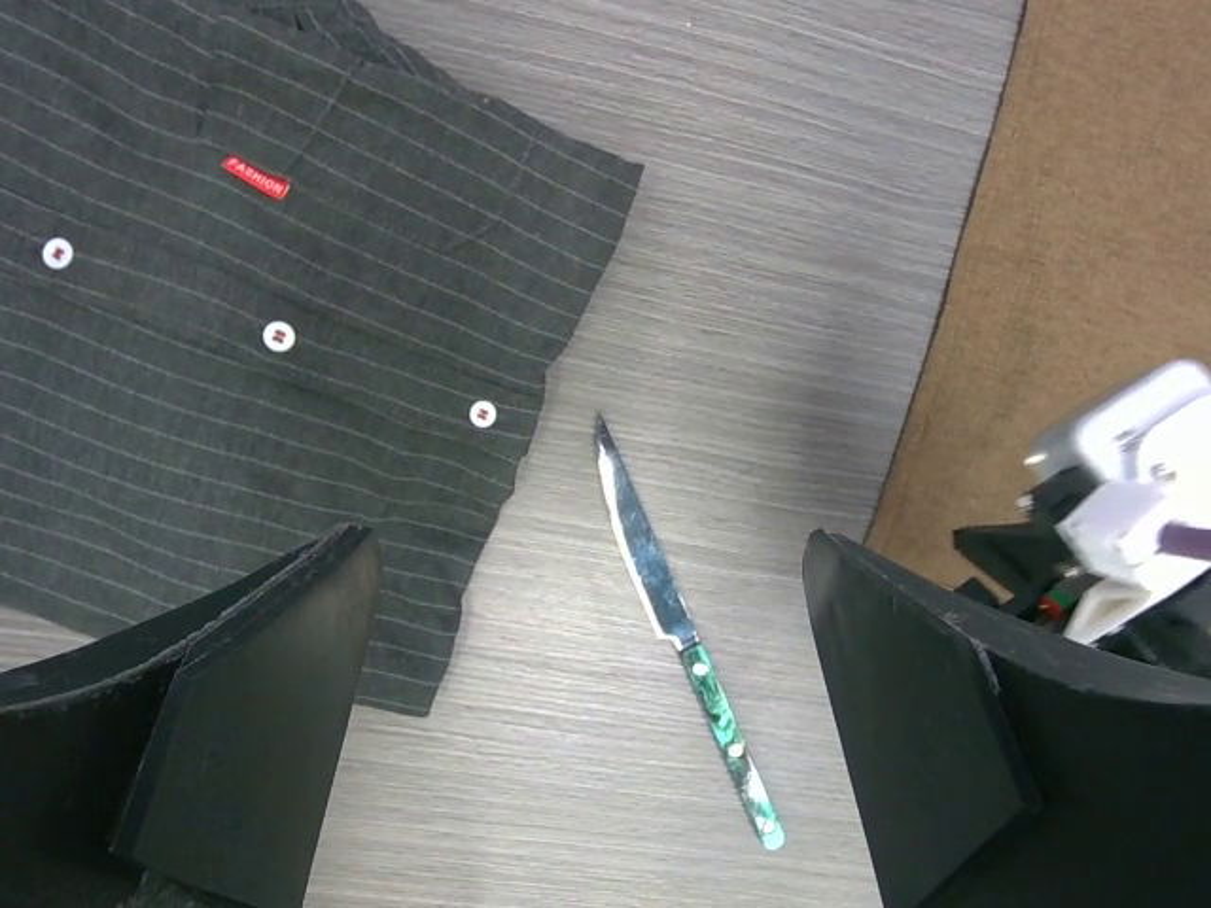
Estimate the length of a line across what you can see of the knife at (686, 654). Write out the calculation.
Actual size ~ 22.6 cm
Endpoints: (596, 449), (773, 850)
Size in the image = sqrt((773 - 596)**2 + (850 - 449)**2) = 438 px
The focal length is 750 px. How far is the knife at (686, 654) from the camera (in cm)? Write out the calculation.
Distance from the camera = focal length * actual size / size in the image = 750 * 22.6 / 438 = 38.7 cm
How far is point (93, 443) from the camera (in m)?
0.28
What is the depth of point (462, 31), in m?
0.34
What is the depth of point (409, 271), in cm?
29.2
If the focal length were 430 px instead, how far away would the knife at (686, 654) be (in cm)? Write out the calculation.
Distance from the camera = focal length * actual size / size in the image = 430 * 22.6 / 438 = 22.2 cm
